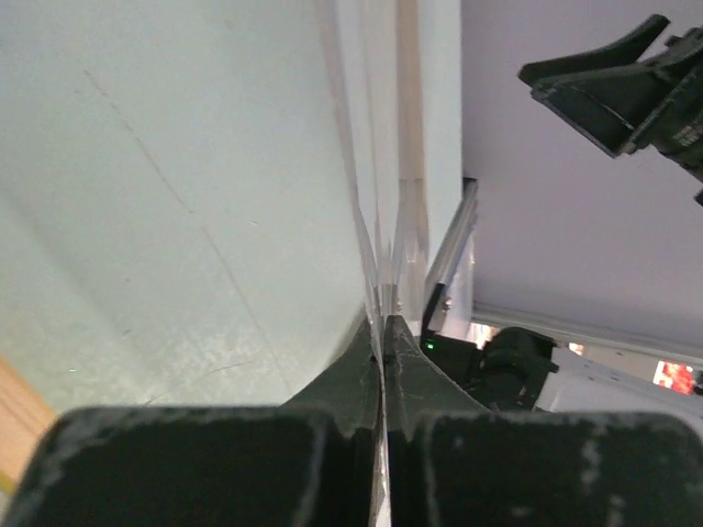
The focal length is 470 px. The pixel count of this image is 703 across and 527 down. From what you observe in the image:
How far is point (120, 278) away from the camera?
0.170 metres

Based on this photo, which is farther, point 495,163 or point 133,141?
point 495,163

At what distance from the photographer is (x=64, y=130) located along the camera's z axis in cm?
14.3

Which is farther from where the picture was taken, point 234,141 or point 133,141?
point 234,141

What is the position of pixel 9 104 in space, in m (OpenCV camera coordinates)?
(-0.088, -0.041, 0.129)

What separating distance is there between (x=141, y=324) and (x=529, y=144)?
2.030 ft

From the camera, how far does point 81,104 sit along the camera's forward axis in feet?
0.481

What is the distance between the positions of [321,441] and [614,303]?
89.0 cm

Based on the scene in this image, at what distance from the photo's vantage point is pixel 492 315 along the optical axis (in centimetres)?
89.7

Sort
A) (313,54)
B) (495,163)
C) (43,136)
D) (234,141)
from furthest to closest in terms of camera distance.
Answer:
1. (495,163)
2. (313,54)
3. (234,141)
4. (43,136)

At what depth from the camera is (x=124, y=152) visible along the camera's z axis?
16.3 cm

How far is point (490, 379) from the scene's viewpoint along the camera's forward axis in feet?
1.627

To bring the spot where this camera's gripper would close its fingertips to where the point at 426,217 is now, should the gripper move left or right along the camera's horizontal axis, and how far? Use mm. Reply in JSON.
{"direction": "right", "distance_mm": 72}

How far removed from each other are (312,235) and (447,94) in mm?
309

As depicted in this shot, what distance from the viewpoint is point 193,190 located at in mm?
194

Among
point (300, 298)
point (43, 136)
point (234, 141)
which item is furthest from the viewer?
point (300, 298)

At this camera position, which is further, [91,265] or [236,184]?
[236,184]

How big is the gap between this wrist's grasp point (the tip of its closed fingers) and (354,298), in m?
0.214

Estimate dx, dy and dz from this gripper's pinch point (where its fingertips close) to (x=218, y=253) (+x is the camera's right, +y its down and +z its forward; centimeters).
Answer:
(-6.9, -2.4, 6.4)

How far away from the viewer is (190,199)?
0.634 feet

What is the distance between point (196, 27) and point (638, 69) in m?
0.297

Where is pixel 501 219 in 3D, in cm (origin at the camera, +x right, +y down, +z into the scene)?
(25.1, -7.4, 77.2)

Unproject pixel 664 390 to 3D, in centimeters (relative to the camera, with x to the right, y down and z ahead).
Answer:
(32.6, 13.2, 46.4)

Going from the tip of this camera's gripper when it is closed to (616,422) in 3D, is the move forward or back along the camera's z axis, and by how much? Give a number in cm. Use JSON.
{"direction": "back", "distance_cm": 11.7}

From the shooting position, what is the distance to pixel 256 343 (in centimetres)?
25.2

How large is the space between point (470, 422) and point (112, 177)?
0.159 metres
